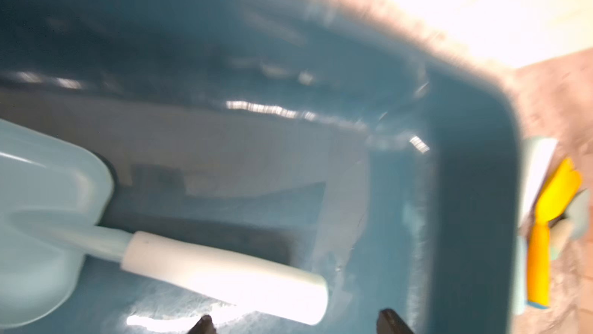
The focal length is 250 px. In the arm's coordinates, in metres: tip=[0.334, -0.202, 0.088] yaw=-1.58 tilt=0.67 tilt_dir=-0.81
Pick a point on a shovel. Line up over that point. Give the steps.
Shovel: at (224, 271)
Going straight down, the gripper lands at: (258, 280)
Error right in the picture ~ -0.016 m
Error up in the picture ~ 0.005 m
Picture right, in the arm's axes = (cos(yaw), sin(yaw)) = (cos(-1.58), sin(-1.58)) = (-0.009, -1.000)
Picture up, in the arm's axes = (-sin(yaw), cos(yaw)) = (1.000, -0.009)
Move = error right * picture right + error up * picture up = -0.016 * (-0.009, -1.000) + 0.005 * (1.000, -0.009) = (0.005, 0.016) m
Goal = tip + move = (0.334, -0.202) + (0.005, 0.016) = (0.339, -0.186) m
Distance to move = sqrt(0.005**2 + 0.016**2) = 0.017 m
Already lined up (within 0.02 m)? 0.017 < 0.02, so yes
